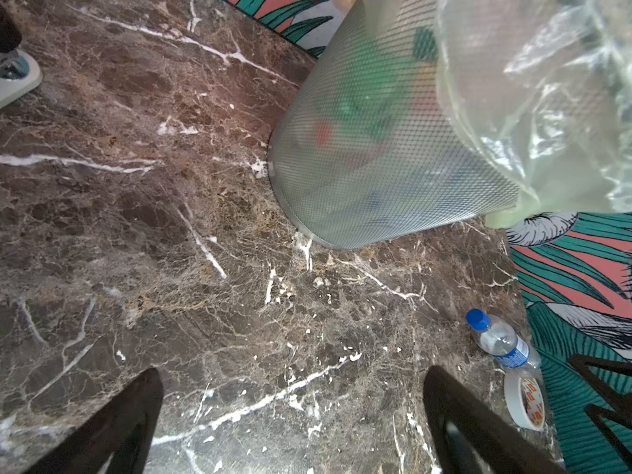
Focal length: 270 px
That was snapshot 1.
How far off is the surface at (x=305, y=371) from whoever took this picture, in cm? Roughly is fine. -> 31 centimetres
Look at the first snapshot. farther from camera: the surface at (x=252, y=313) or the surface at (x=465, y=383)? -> the surface at (x=465, y=383)
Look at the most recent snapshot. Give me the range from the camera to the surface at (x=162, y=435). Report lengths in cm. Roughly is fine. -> 22 centimetres
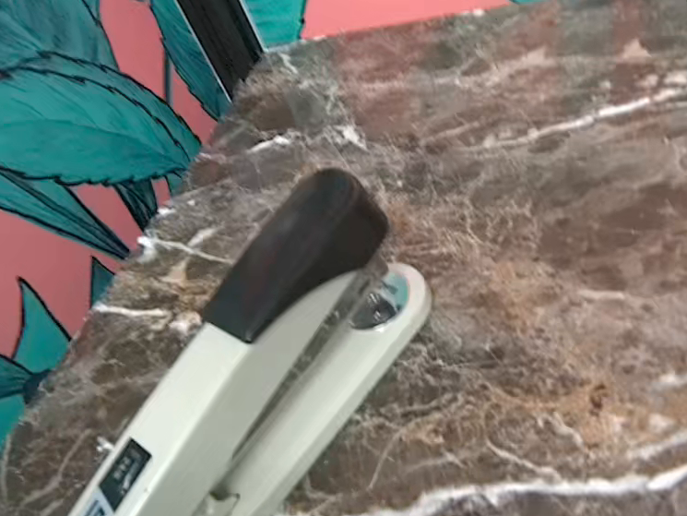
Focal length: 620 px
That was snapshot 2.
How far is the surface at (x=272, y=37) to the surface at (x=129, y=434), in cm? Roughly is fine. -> 38 centimetres
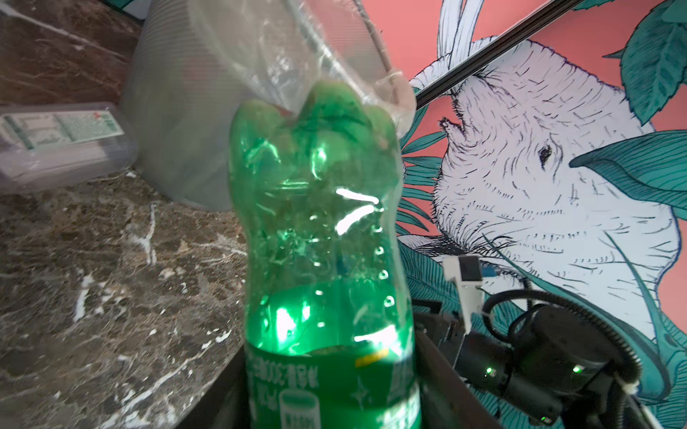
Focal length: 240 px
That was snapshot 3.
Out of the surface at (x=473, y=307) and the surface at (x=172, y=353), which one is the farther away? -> the surface at (x=473, y=307)
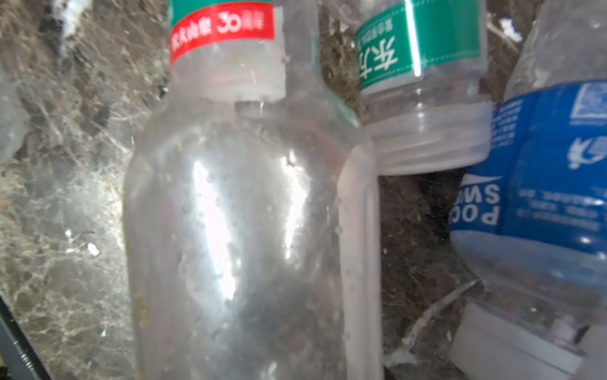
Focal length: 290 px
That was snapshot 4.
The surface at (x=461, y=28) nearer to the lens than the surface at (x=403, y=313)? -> yes
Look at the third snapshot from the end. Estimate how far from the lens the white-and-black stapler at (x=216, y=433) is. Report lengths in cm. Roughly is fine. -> 19 centimetres
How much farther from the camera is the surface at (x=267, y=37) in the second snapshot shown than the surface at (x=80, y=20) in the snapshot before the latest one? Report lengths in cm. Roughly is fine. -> 19 centimetres
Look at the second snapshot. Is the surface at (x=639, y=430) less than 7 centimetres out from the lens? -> no
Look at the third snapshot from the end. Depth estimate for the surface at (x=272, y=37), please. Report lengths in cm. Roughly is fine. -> 51 centimetres
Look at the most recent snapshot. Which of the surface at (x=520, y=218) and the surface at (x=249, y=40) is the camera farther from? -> the surface at (x=520, y=218)
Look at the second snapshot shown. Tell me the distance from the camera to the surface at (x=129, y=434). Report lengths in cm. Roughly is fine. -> 19 centimetres
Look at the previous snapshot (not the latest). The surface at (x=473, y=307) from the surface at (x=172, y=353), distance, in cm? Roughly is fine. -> 36 centimetres
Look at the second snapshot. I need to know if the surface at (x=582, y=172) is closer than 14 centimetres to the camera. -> no
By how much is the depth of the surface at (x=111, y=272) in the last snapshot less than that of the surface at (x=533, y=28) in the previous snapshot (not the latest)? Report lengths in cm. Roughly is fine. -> 53 centimetres
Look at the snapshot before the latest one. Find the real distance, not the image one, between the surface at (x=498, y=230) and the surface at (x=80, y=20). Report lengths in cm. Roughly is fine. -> 90 centimetres
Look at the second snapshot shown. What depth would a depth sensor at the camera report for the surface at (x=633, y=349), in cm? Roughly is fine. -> 19 centimetres
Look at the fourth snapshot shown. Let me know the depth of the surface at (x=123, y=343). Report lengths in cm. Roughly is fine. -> 11 centimetres
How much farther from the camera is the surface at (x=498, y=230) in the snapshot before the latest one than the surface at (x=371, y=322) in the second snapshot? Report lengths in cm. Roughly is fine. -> 43 centimetres
